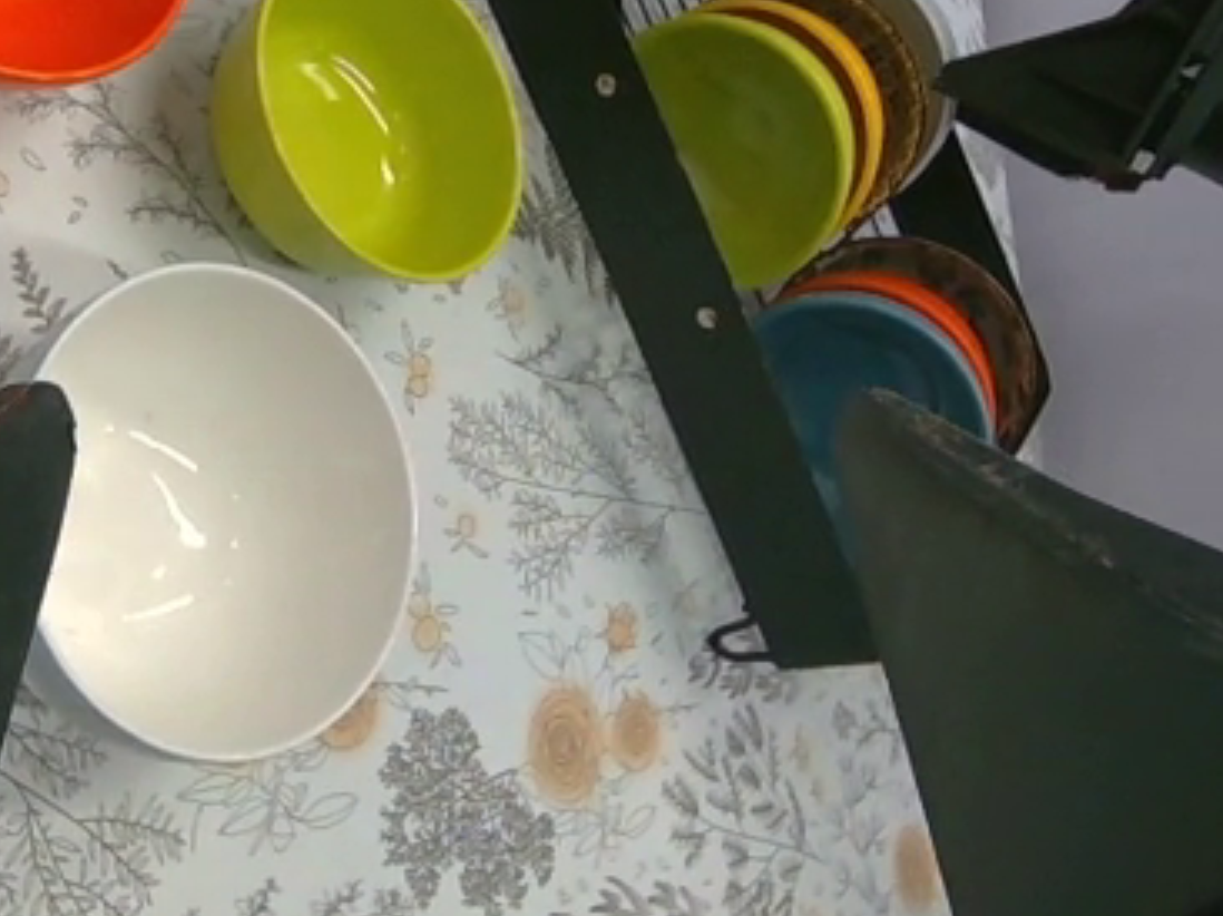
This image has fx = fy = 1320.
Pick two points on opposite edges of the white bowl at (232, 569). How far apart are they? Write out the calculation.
Real span ≈ 11.7 cm
Edges: (227, 269), (227, 760)
Span in the image = 760 - 269 = 491 px
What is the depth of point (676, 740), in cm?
51.3
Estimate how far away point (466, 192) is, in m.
0.446
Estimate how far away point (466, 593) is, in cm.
45.0
